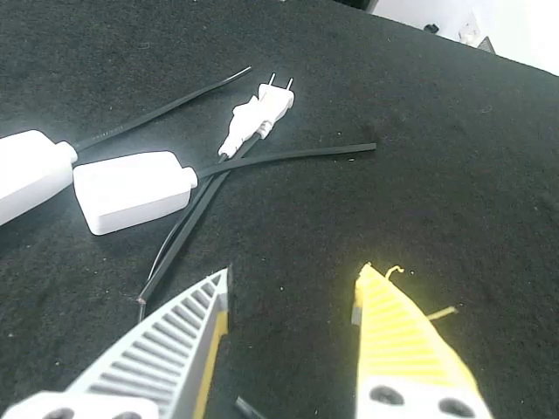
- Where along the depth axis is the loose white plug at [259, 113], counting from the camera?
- about 24.9 centimeters
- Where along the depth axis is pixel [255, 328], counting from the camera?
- about 18.5 centimeters
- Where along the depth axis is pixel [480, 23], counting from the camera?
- about 99.0 centimeters
